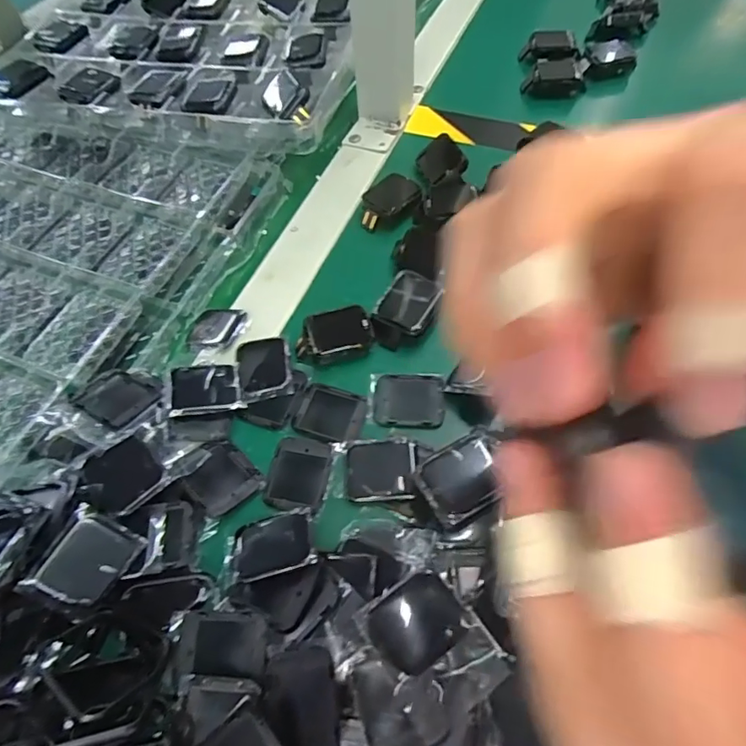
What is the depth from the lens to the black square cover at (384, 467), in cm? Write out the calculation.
Edge pixels: (345, 469), (415, 469)
Real size parallel to the image plane ≈ 3.7 cm
Size in the image = 415 - 345 = 70 px
Focal length ≈ 500 px
Distance from the camera = focal length · real size / size in the image = 500 · 3.7 / 70 = 26.4 cm
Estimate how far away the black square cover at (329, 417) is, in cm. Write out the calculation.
Edge pixels: (299, 404), (363, 426)
Real size parallel to the image plane ≈ 3.9 cm
Size in the image = √((363 - 299)² + (426 - 404)²) = 68 px
Distance from the camera = focal length · real size / size in the image = 500 · 3.9 / 68 = 28.7 cm
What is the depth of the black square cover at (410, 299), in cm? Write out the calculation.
Edge pixels: (419, 274), (394, 327)
Real size parallel to the image plane ≈ 3.6 cm
Size in the image = √((419 - 394)² + (327 - 274)²) = 59 px
Distance from the camera = focal length · real size / size in the image = 500 · 3.6 / 59 = 30.5 cm
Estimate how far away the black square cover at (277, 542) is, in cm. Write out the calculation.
Edge pixels: (230, 559), (310, 534)
Real size parallel to the image plane ≈ 4.1 cm
Size in the image = √((310 - 230)² + (559 - 534)²) = 84 px
Distance from the camera = focal length · real size / size in the image = 500 · 4.1 / 84 = 24.4 cm
